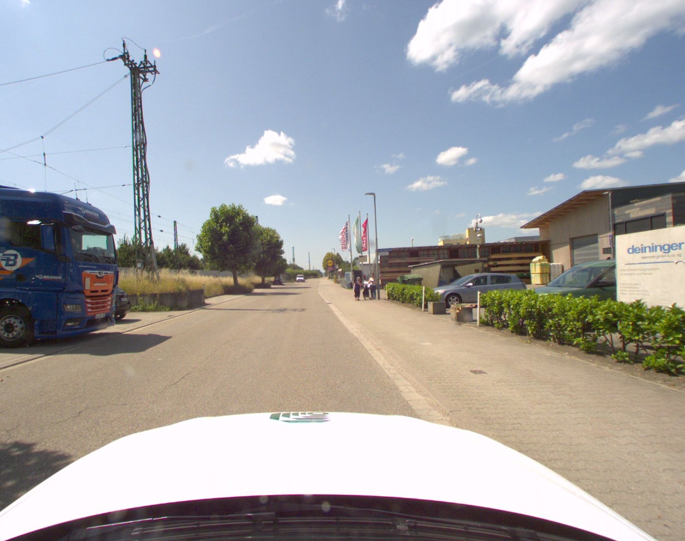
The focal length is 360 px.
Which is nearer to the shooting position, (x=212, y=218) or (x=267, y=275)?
(x=212, y=218)

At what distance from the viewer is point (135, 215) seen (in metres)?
19.1

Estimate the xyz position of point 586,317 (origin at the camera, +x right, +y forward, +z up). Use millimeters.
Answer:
(4233, 7048, -832)

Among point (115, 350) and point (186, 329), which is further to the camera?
point (186, 329)

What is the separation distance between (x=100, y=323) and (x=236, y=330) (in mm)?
3661

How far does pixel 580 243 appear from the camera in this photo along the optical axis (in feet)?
152

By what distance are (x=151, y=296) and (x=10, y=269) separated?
966 centimetres

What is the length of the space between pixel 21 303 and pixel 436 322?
36.1 feet

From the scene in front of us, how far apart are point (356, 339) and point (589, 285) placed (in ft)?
18.9

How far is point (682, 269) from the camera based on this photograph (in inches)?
260

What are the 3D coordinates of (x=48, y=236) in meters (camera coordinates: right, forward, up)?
(-6.68, 7.37, 0.77)

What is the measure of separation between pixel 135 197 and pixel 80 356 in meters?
15.1

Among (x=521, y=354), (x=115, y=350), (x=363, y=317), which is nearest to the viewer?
(x=521, y=354)

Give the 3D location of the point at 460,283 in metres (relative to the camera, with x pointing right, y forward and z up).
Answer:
(4.99, 16.68, -0.56)

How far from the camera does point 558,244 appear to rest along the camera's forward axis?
1993 inches

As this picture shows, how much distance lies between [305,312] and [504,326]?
27.8ft

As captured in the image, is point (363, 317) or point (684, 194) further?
point (684, 194)

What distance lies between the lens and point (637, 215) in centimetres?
3643

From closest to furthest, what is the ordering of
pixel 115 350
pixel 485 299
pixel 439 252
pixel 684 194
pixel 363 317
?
pixel 115 350, pixel 485 299, pixel 363 317, pixel 684 194, pixel 439 252

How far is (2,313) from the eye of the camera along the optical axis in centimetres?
738

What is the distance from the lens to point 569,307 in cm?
729

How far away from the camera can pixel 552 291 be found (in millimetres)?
9778

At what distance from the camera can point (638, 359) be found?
20.2 ft
